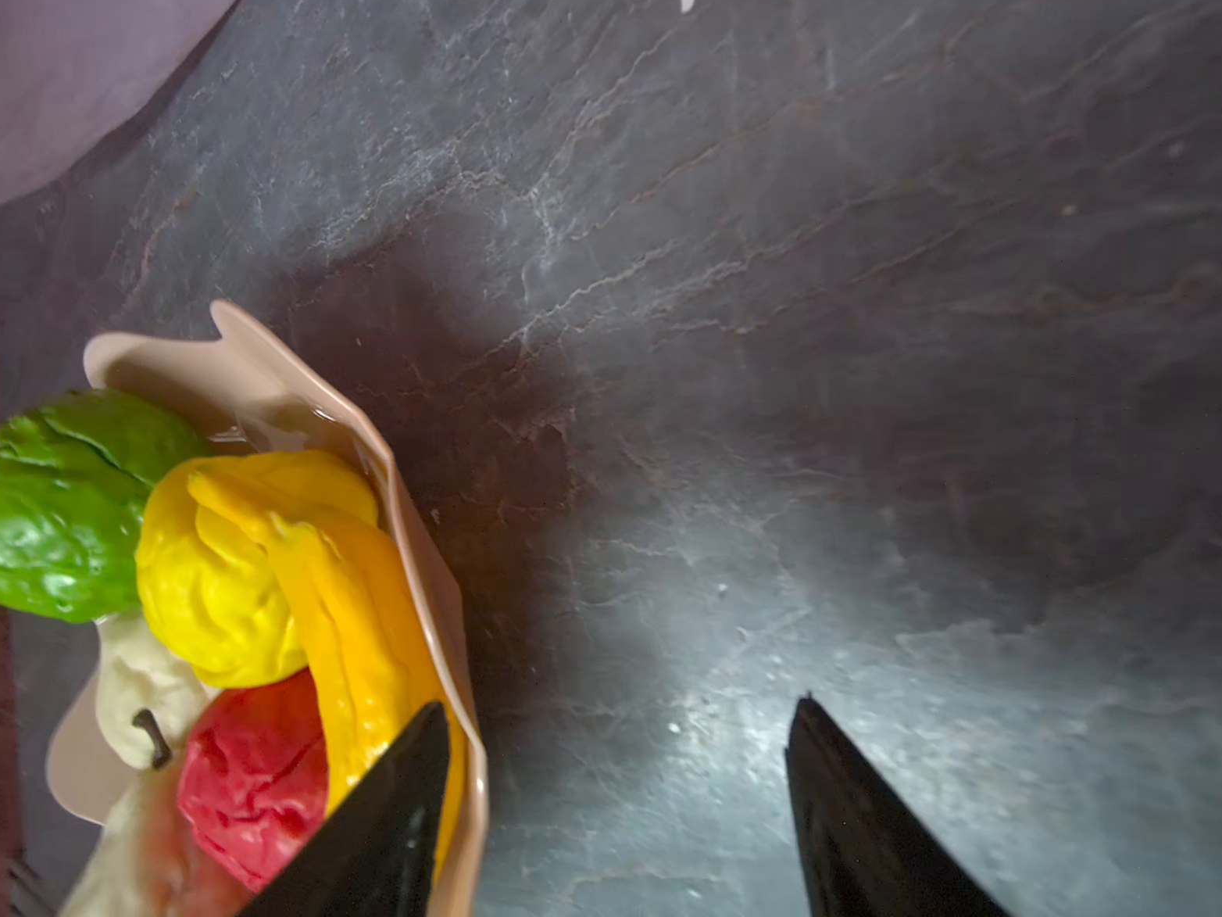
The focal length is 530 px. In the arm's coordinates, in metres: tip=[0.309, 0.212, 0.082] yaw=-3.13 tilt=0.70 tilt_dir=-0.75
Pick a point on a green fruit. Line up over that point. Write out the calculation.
Green fruit: pixel (30, 514)
Going straight down, the gripper lands at: (728, 620)
Offset right in the picture ≈ -0.184 m
Offset up in the picture ≈ 0.028 m
Picture right, in the arm's axes = (cos(yaw), sin(yaw)) = (cos(-3.13), sin(-3.13)) = (-1.000, -0.012)
Picture up, in the arm's axes = (-sin(yaw), cos(yaw)) = (0.012, -1.000)
Move = offset right * picture right + offset up * picture up = -0.184 * (-1.000, -0.012) + 0.028 * (0.012, -1.000) = (0.184, -0.026) m
New position = tip + move = (0.309, 0.212) + (0.184, -0.026) = (0.493, 0.186) m
Distance to move = sqrt(0.184^2 + (-0.026)^2) = 0.186 m
Lined up already (within 0.02 m)? 0.186 >= 0.02, so no
